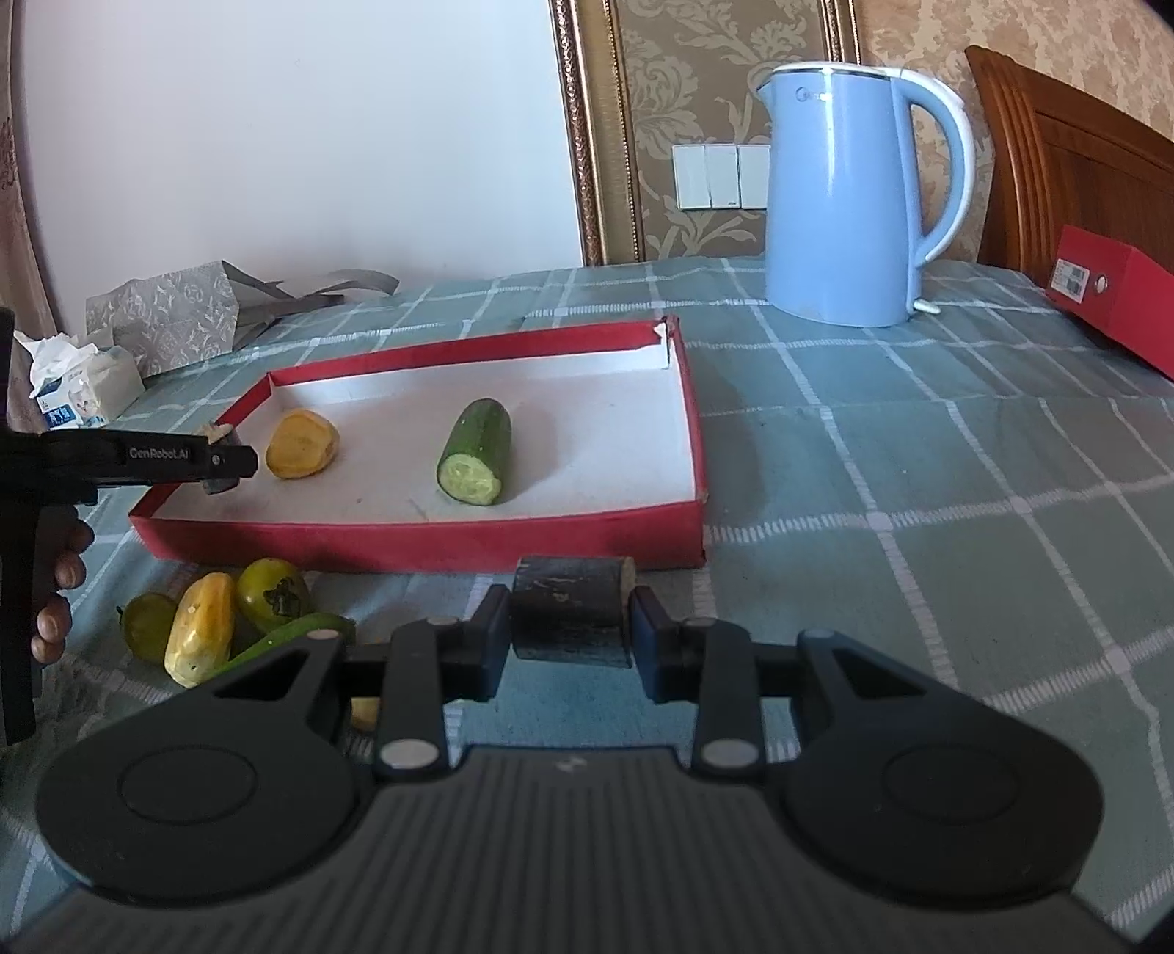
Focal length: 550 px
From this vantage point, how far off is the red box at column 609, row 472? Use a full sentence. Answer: Along the camera's viewing axis, the red box at column 609, row 472 is 0.276 m out.
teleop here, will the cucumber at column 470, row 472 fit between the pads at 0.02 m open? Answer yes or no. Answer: no
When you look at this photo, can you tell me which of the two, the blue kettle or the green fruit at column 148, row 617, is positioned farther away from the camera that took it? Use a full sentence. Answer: Depth comparison of the blue kettle and the green fruit at column 148, row 617: the farther is the blue kettle.
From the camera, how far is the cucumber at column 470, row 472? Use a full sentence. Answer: The cucumber at column 470, row 472 sits 0.256 m from the camera.
